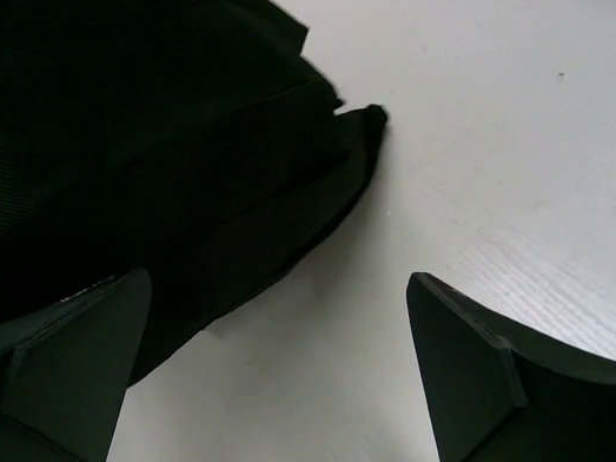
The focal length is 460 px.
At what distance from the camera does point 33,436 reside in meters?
0.084

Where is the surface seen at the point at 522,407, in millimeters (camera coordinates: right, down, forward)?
(35, 29, 76)

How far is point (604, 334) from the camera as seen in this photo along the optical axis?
0.289 metres

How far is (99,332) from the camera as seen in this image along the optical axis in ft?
0.367

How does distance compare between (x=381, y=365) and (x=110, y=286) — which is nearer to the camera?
(x=110, y=286)

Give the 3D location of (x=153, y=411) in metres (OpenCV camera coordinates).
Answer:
(-0.129, 0.152, 0.381)

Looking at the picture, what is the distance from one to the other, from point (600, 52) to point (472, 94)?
0.335 feet

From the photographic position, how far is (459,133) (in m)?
0.395

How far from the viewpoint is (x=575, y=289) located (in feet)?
1.005

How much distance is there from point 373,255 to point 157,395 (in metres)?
0.218

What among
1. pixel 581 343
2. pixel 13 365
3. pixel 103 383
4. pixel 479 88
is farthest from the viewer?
pixel 479 88

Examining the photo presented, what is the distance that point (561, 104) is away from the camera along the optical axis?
14.66 inches

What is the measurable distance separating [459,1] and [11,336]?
0.499m

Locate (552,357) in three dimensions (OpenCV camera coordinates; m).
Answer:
(0.043, 0.022, 0.081)

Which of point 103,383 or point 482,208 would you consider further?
point 482,208

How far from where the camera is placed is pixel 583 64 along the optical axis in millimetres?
382

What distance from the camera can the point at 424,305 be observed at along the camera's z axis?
0.431 feet

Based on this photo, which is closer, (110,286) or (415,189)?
(110,286)

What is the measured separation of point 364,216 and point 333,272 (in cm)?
5.5

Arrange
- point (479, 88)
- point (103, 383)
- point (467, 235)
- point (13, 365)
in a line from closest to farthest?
1. point (13, 365)
2. point (103, 383)
3. point (467, 235)
4. point (479, 88)

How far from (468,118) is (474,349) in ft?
1.123

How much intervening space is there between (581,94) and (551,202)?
0.330ft

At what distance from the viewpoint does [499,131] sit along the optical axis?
38.2cm
